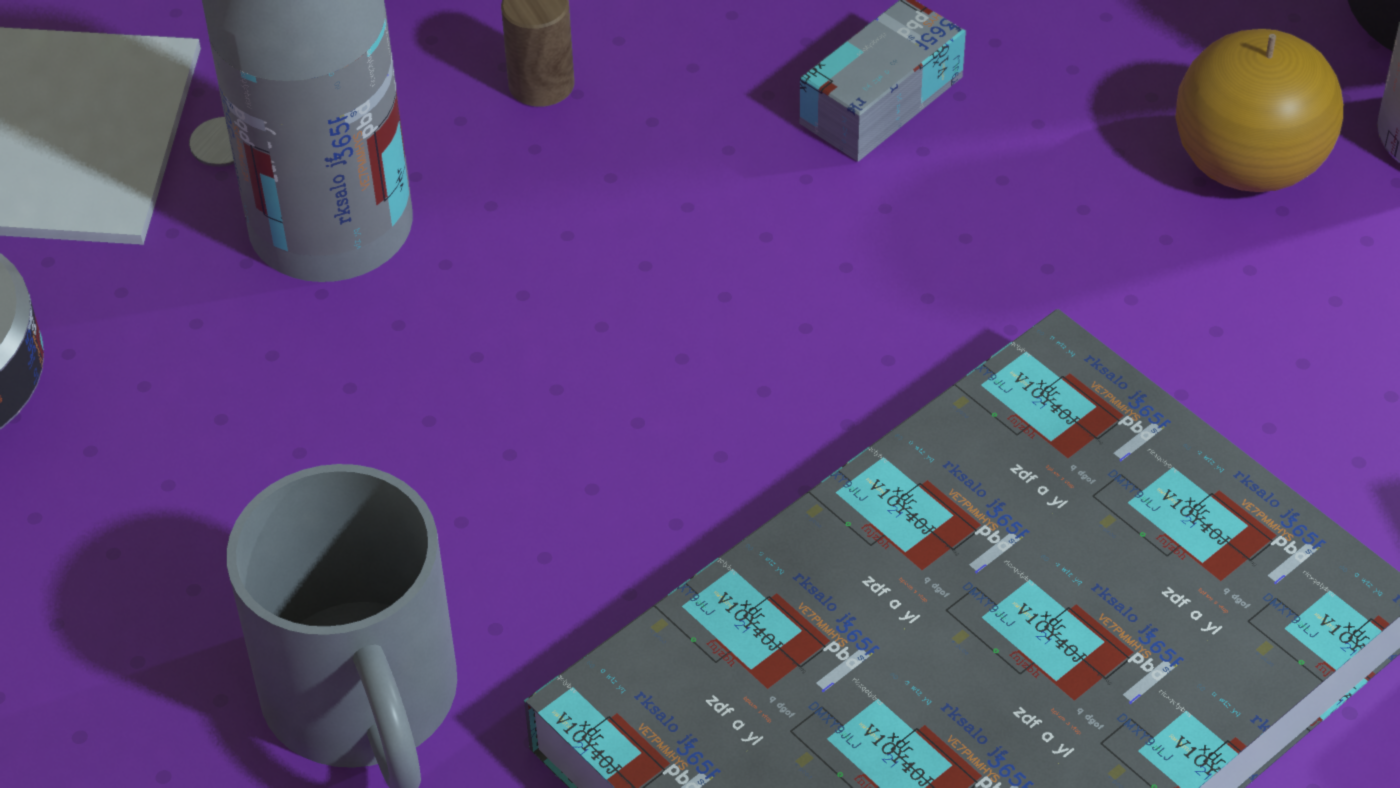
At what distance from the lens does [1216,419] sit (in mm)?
1075

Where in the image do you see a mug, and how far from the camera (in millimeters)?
(337, 576), 1013 millimeters

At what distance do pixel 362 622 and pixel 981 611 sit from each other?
0.678 ft

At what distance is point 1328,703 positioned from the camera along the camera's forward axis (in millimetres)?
992

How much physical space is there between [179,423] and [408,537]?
14.1 cm

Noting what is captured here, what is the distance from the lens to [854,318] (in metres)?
1.109

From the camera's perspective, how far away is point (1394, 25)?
1.183 m

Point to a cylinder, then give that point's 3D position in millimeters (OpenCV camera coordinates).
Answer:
[538, 50], at (-63, -133, 1156)

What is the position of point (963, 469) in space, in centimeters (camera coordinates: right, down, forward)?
(9.1, 2.6, 102.5)

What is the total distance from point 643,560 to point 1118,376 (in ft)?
0.589

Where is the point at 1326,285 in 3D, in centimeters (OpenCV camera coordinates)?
(23.5, -4.1, 111.5)

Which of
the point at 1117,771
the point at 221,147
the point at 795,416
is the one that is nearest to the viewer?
the point at 1117,771

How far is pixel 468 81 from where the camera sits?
3.907ft

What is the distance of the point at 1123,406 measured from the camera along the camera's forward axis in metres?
1.041

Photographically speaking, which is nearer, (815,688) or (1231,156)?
(815,688)

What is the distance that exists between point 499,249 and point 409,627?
0.229 meters

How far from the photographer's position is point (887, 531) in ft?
3.308

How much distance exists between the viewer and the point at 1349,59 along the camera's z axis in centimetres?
119.0

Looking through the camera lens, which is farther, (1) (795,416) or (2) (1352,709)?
(1) (795,416)
